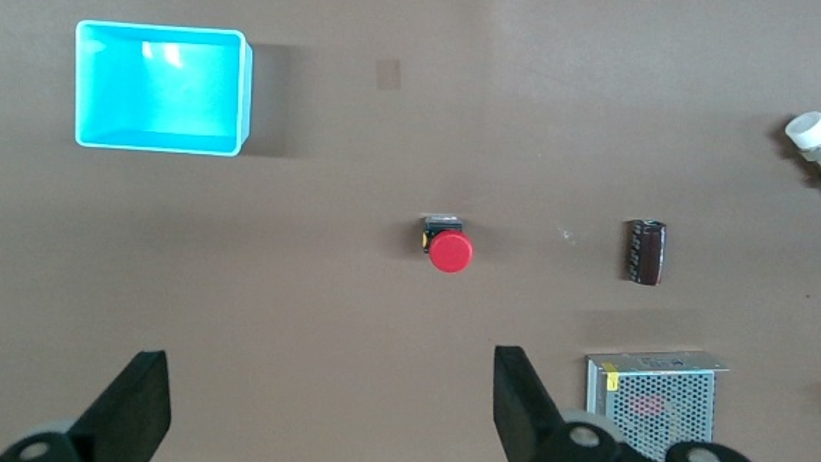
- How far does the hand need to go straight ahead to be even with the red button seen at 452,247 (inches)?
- 12.8in.
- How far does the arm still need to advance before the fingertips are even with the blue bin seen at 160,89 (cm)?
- 39.2cm.
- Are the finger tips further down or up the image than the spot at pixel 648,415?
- Up.
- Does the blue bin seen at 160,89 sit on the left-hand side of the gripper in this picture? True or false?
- True.
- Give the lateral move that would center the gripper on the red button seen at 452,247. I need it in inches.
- Right 3.3in.
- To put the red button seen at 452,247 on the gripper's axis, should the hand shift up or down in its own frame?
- Down.
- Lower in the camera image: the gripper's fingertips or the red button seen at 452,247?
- The gripper's fingertips.
